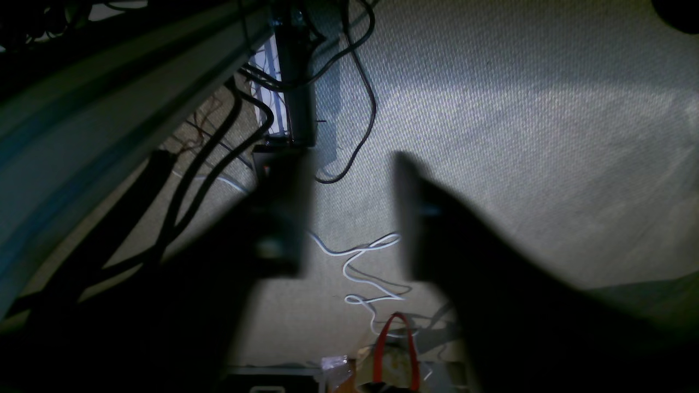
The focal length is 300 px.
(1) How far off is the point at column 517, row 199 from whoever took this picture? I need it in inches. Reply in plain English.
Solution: From the viewpoint of this photo, the point at column 517, row 199 is 30.2 inches away.
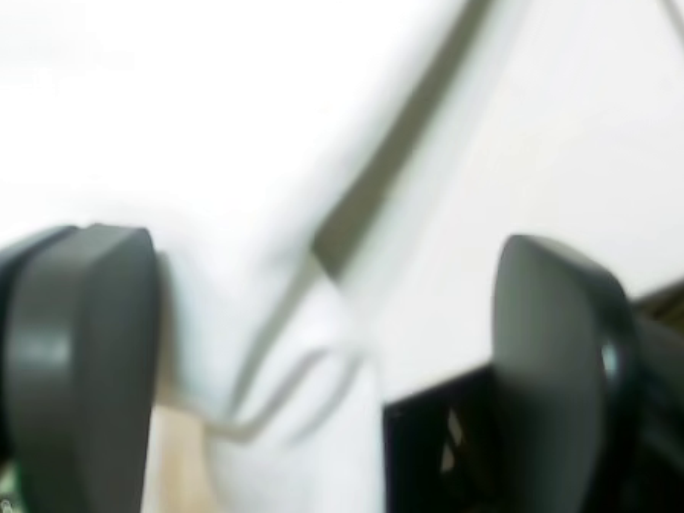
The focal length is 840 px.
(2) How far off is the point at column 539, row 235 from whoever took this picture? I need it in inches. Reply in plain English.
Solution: From the viewpoint of this photo, the point at column 539, row 235 is 4.7 inches away.
